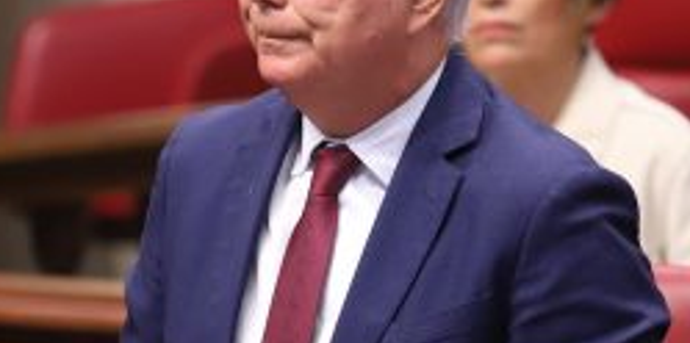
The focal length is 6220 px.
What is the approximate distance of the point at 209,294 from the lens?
4624 mm

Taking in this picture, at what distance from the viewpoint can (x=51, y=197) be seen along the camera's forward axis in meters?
8.81

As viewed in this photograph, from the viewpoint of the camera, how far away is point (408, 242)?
448 cm

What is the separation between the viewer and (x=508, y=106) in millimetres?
4639

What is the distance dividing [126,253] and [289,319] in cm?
876

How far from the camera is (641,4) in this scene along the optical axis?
8365 millimetres

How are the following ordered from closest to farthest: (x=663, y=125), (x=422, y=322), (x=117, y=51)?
(x=422, y=322) < (x=663, y=125) < (x=117, y=51)

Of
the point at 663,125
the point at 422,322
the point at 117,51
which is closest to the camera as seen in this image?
the point at 422,322

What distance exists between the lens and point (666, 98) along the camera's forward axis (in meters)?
8.33

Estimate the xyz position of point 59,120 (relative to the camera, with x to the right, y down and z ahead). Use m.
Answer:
(-0.49, -0.09, 10.57)

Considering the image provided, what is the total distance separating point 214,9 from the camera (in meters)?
11.1

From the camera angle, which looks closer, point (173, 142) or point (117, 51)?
point (173, 142)

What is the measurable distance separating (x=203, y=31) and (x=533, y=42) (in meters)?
3.40

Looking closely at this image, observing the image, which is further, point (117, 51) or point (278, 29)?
point (117, 51)

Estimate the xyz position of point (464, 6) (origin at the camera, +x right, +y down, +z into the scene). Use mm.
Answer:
(87, -121, 4564)

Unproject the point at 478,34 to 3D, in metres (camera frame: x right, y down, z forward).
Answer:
(0.16, -0.17, 7.64)

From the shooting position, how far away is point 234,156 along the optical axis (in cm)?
473

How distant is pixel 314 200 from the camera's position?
4.60 m

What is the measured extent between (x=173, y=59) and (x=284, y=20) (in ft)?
21.5

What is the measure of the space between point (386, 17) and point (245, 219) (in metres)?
0.27

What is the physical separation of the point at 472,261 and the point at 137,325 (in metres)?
0.50

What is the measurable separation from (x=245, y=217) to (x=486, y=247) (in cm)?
29

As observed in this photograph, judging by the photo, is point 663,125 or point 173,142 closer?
point 173,142
